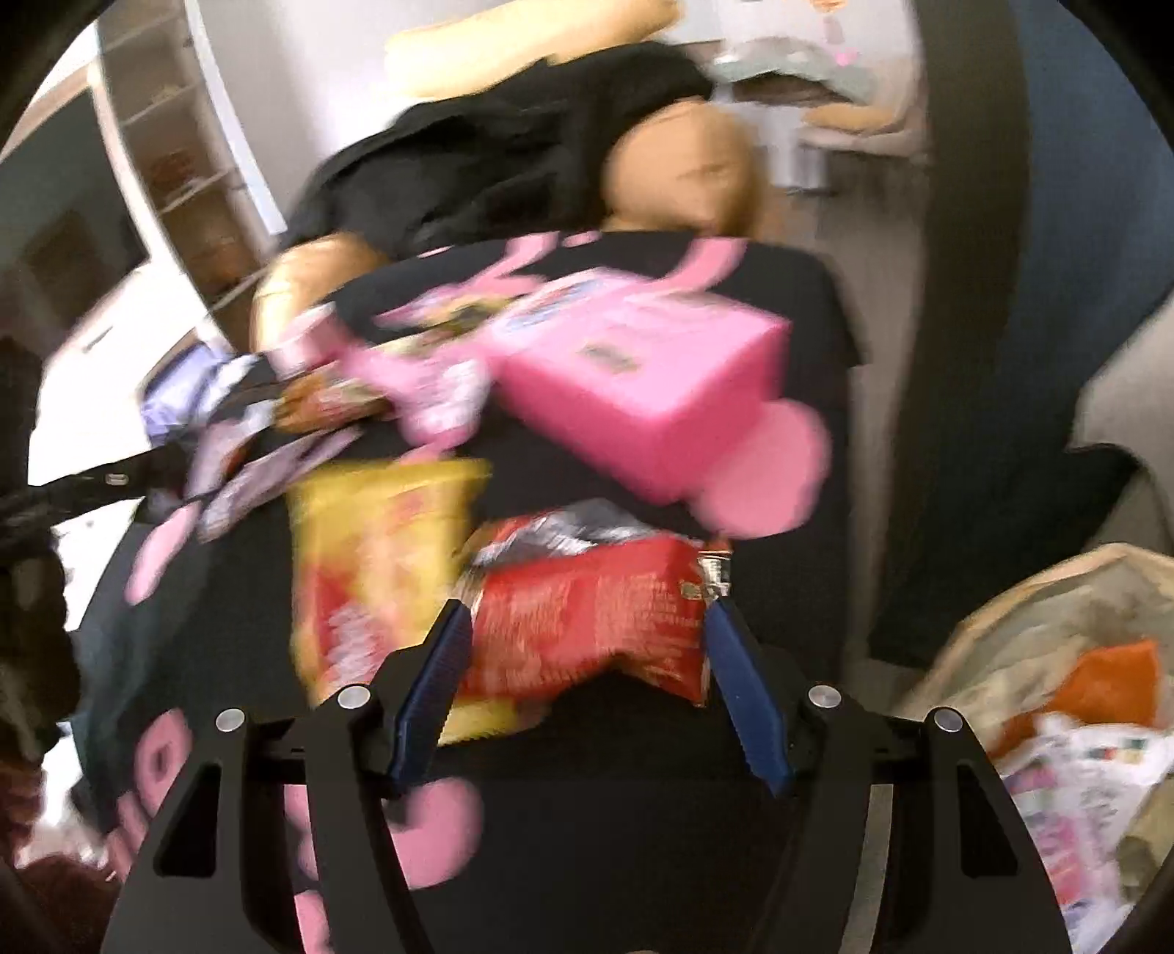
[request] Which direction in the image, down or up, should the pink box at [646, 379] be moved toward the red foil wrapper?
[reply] down
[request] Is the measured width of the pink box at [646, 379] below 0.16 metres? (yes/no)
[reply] yes
